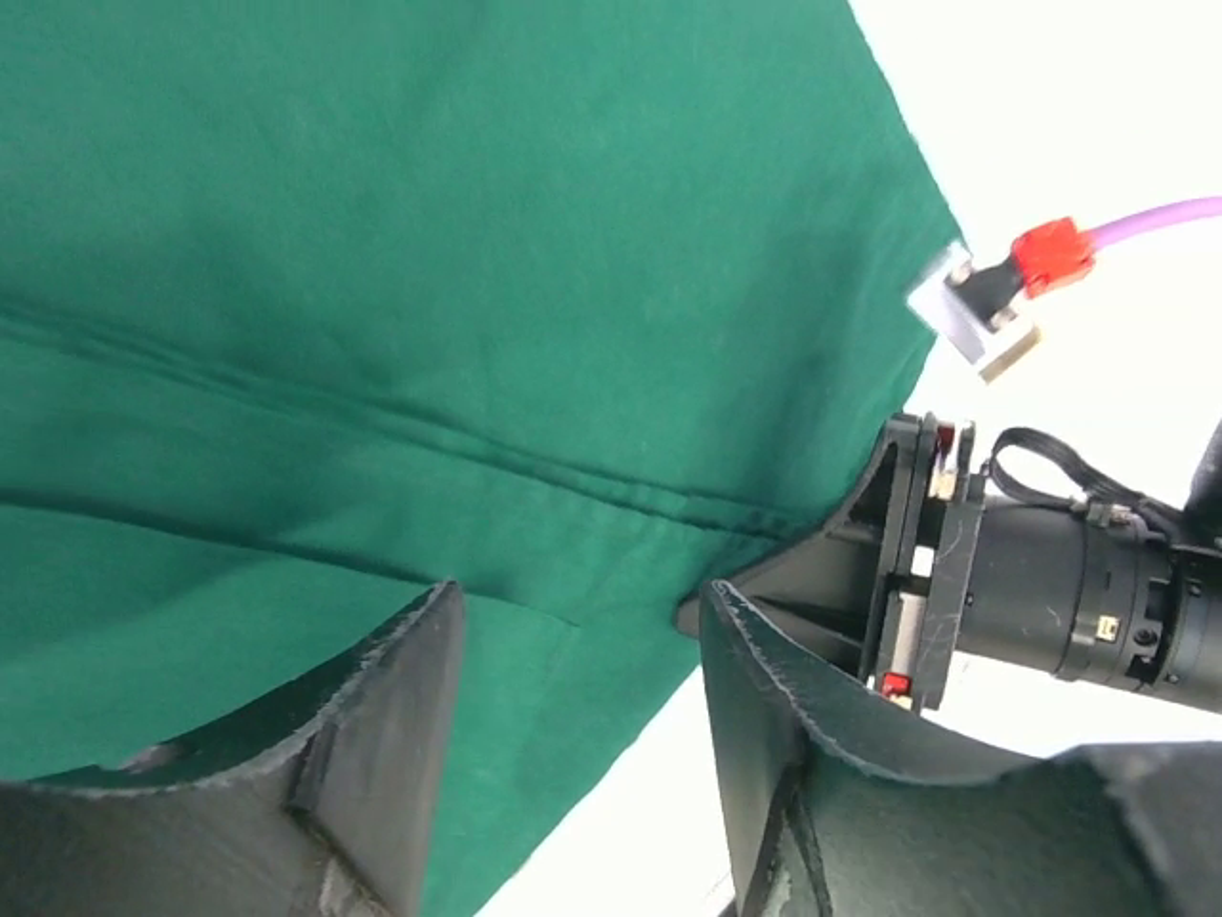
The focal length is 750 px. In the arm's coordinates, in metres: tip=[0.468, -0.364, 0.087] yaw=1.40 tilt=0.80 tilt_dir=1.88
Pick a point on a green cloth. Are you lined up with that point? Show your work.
Green cloth: at (503, 297)
Spot straight below the gripper: (423, 473)
Gap right in the picture: about 0.029 m
Gap up in the picture: about 0.039 m
Picture right, in the arm's axes = (cos(yaw), sin(yaw)) = (cos(1.40), sin(1.40)) = (0.170, 0.985)
Picture up, in the arm's axes = (-sin(yaw), cos(yaw)) = (-0.985, 0.170)
Move = gap right * picture right + gap up * picture up = 0.029 * (0.170, 0.985) + 0.039 * (-0.985, 0.170) = (-0.033, 0.035) m
Target = tip + move = (0.468, -0.364) + (-0.033, 0.035) = (0.435, -0.329) m
Distance to move = sqrt((-0.033)^2 + 0.035^2) = 0.048 m
Lined up (within 0.02 m)? 0.048 >= 0.02, so no
